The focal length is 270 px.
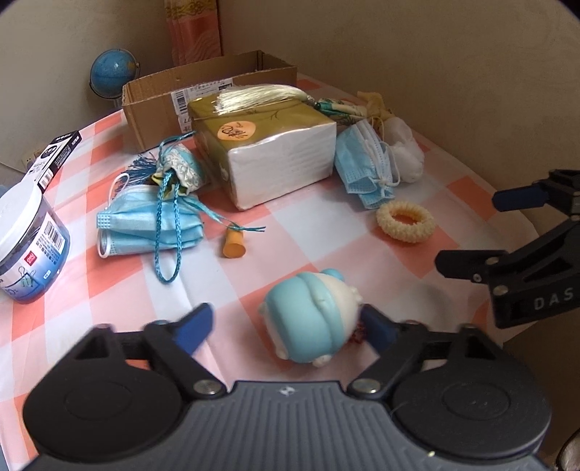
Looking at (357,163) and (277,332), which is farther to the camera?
(357,163)

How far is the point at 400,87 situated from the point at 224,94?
0.818ft

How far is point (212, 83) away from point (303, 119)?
0.485 ft

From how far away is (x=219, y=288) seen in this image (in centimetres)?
17.3

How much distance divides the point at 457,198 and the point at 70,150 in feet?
1.790

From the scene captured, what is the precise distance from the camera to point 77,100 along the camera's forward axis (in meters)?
0.794

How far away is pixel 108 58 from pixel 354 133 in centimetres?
104.1

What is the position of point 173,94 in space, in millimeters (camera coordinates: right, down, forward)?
(-129, -170, 253)

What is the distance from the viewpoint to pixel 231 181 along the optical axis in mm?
193

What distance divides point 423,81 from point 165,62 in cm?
117.0

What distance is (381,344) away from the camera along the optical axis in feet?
0.356

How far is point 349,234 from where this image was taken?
0.201m

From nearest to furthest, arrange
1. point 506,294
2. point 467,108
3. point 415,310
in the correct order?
point 506,294 → point 415,310 → point 467,108

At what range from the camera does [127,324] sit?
0.154 m

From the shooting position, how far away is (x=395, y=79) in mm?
309

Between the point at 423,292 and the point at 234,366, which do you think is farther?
the point at 423,292

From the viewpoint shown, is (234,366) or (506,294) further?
(234,366)

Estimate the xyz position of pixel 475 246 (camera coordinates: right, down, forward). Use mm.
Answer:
(161, 2, 189)

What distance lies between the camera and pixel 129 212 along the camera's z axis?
0.544 ft

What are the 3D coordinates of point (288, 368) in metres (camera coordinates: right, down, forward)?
(0.001, 0.069, 0.139)

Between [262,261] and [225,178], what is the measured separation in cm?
7.2

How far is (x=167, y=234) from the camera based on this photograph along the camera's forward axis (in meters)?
0.178

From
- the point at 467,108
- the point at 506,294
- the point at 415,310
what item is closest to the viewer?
the point at 506,294
